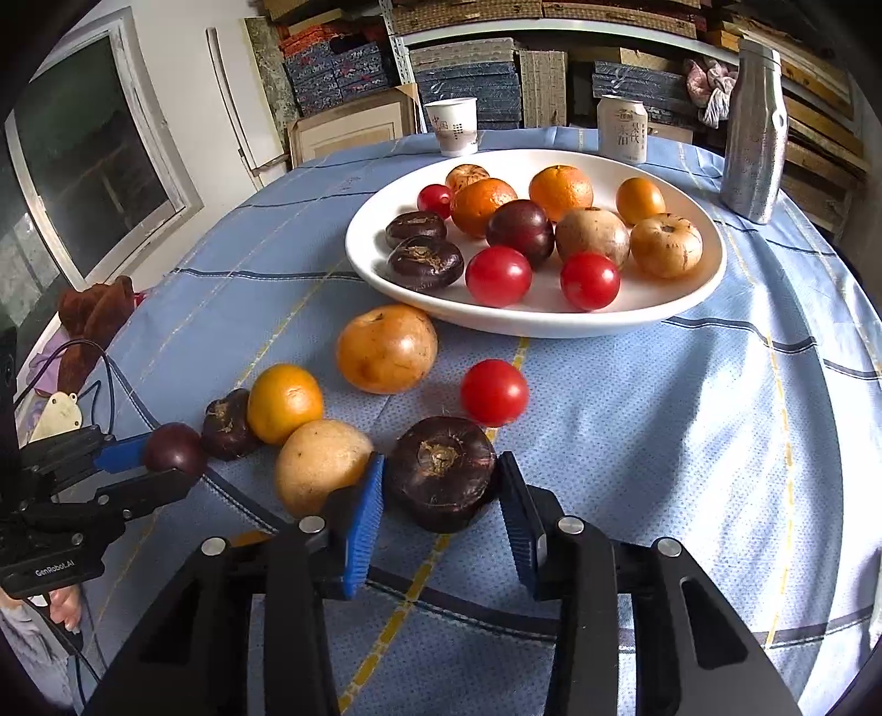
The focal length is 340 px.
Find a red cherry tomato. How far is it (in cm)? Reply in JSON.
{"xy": [494, 392], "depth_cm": 12.6}
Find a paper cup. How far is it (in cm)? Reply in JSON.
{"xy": [451, 125], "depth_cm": 36.4}
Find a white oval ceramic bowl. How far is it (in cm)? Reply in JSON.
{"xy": [552, 325], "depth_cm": 12.3}
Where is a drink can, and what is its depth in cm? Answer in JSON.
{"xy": [622, 127], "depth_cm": 28.0}
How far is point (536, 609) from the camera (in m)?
0.09
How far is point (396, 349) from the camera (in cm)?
13.6
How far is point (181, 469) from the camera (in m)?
0.13
